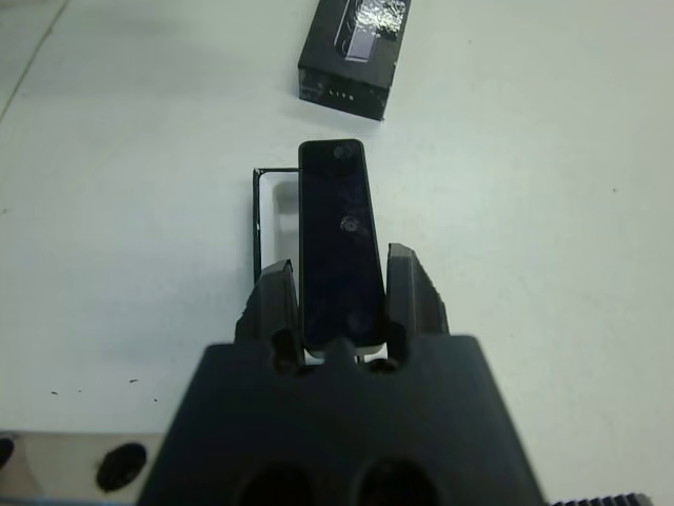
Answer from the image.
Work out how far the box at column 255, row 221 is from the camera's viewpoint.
15.6cm
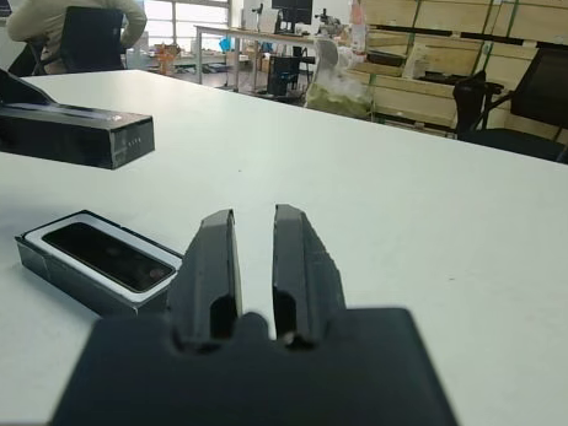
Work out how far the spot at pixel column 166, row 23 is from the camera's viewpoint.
420.2cm
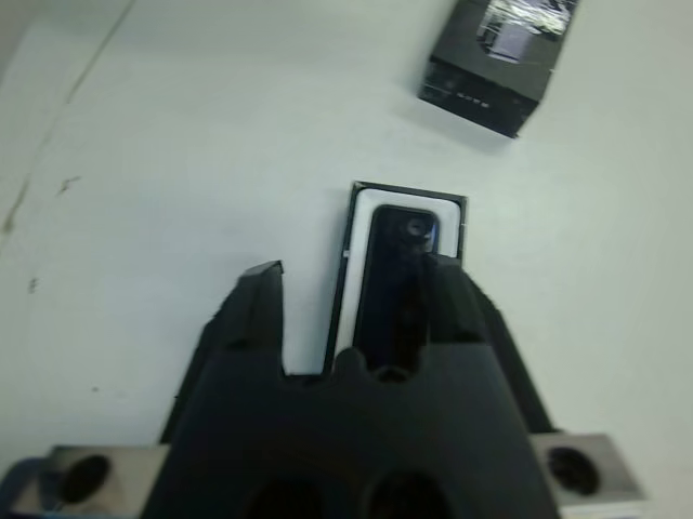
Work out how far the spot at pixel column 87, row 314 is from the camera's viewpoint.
14.5cm
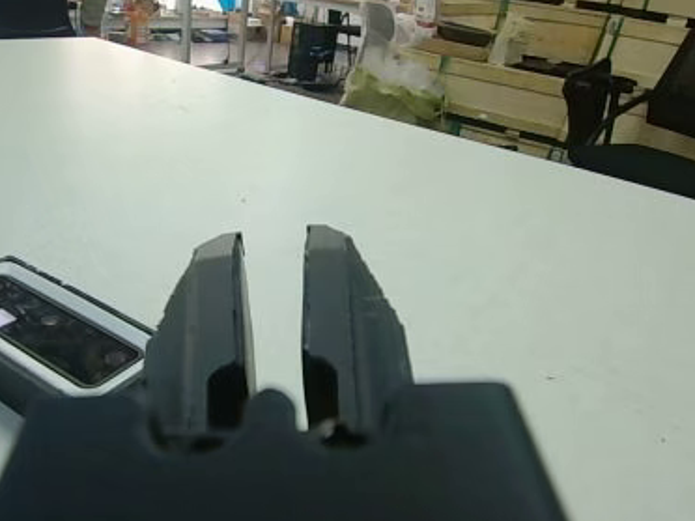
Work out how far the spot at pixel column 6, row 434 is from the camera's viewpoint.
18.2cm
